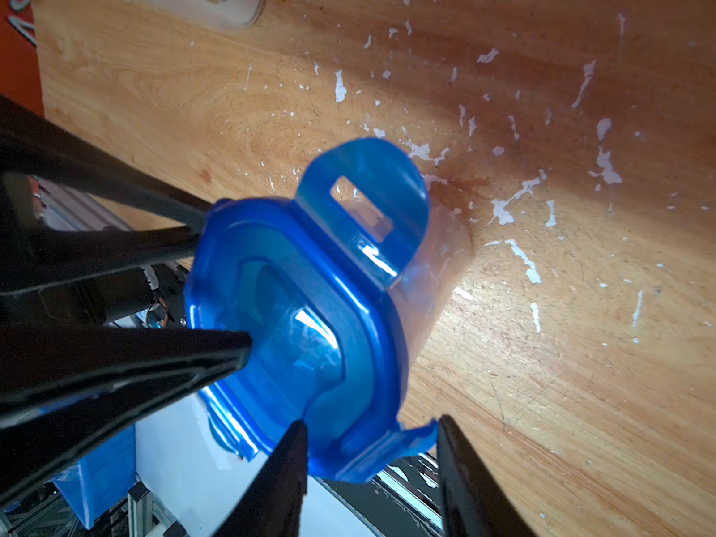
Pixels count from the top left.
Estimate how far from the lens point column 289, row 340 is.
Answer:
Somewhere near 10.1 cm.
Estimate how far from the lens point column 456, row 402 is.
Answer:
Somewhere near 23.2 cm.
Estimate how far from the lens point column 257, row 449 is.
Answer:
Somewhere near 11.8 cm.
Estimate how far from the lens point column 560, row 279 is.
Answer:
Somewhere near 17.7 cm.
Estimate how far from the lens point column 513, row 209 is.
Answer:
Somewhere near 18.1 cm.
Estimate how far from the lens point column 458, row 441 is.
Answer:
Somewhere near 8.0 cm.
